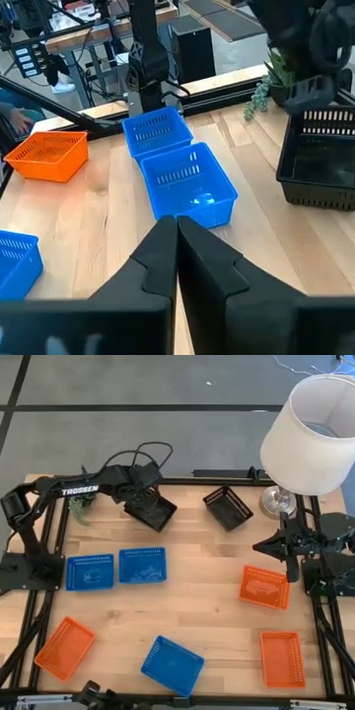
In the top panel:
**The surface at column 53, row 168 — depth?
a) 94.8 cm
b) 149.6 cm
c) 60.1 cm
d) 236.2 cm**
c)

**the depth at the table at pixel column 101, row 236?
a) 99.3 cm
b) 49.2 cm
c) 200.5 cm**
b)

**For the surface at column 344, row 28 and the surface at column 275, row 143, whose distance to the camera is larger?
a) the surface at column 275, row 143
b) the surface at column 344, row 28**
a)

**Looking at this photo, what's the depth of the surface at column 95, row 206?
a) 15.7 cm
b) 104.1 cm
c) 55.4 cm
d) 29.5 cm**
c)

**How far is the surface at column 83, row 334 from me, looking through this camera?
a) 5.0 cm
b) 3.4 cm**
b)

